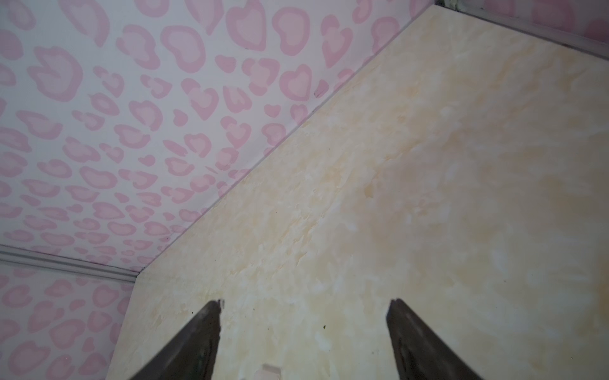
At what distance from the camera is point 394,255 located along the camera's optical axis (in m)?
0.242

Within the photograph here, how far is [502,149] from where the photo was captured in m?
0.218

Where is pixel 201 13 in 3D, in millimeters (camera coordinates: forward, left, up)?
(357, 170, 279)

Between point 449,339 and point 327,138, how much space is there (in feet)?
1.043

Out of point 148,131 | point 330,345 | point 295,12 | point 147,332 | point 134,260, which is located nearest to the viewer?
point 330,345

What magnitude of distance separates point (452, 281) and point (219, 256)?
436 millimetres

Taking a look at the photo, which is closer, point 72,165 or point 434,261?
point 434,261

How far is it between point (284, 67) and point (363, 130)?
21.3 centimetres

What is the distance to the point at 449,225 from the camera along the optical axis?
0.722 ft

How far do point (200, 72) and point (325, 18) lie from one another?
0.256 metres

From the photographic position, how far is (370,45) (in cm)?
43.5

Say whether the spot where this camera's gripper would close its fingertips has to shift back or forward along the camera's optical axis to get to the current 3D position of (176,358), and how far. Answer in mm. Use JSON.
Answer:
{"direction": "back", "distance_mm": 30}

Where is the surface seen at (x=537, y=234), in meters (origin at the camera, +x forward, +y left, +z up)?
(0.177, -0.196, -0.034)

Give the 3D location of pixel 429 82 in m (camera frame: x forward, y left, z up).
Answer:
(0.309, -0.184, 0.148)

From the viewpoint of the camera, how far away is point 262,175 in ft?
1.651

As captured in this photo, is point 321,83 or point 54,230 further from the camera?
point 54,230

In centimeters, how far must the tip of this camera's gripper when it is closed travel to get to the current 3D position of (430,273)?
17.8

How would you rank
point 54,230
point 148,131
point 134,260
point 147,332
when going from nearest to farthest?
point 148,131, point 147,332, point 54,230, point 134,260

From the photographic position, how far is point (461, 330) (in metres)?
0.183

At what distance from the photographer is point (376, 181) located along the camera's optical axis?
298mm

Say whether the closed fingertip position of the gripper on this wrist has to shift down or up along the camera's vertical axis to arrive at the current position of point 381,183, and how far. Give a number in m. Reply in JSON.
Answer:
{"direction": "up", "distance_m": 0.060}

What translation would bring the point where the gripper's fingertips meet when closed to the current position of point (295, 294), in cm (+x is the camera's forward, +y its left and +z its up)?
(21.1, 0.9, -8.9)

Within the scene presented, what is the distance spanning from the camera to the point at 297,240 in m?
0.347

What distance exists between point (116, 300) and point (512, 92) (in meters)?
1.148

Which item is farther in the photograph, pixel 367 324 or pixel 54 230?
pixel 54 230

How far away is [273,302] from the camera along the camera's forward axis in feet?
1.070

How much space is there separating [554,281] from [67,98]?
722mm
